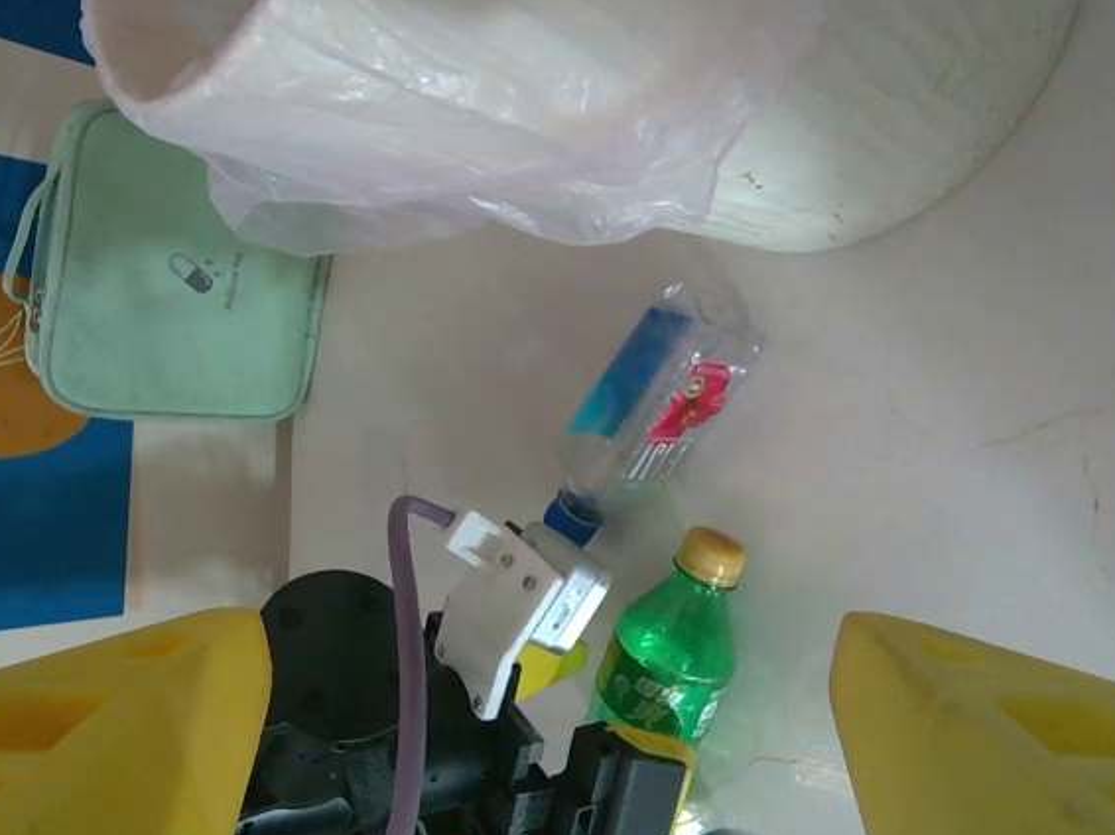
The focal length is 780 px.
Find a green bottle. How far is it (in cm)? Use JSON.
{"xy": [672, 658], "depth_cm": 35.9}
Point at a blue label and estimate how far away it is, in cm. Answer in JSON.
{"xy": [629, 371], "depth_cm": 39.7}
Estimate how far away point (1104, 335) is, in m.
0.291
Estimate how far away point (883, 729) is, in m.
0.082
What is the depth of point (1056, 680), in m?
0.073
